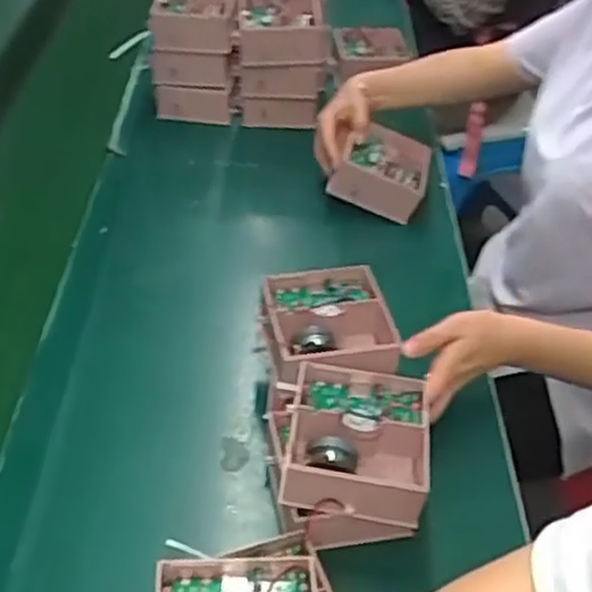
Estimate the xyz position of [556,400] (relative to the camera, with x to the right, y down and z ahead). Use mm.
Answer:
(287, 116, 858)

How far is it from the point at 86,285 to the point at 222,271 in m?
0.156

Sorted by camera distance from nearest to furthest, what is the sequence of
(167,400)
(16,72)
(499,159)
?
(167,400)
(16,72)
(499,159)

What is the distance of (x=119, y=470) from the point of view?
0.701 metres

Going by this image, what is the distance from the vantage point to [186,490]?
719mm

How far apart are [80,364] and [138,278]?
0.121m

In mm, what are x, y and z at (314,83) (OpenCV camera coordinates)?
(22, -279, 968)

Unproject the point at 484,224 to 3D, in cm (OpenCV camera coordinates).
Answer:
(46.7, -18.0, 189.8)

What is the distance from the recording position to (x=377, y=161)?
874 millimetres

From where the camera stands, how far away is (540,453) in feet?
3.029

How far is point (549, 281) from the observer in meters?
0.820

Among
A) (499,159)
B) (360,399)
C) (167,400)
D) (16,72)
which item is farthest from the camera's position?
(499,159)

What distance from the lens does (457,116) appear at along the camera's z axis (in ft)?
4.503

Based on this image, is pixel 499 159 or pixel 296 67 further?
pixel 499 159

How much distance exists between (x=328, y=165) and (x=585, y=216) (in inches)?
11.91

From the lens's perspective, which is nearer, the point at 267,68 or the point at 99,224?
the point at 99,224

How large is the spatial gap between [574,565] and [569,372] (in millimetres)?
392

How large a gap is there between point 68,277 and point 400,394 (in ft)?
1.251

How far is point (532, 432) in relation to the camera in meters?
0.898

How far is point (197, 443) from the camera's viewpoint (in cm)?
74.8

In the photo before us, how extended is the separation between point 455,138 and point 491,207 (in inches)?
19.26

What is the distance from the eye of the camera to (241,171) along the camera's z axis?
95.5cm

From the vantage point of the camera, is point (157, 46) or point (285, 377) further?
point (157, 46)
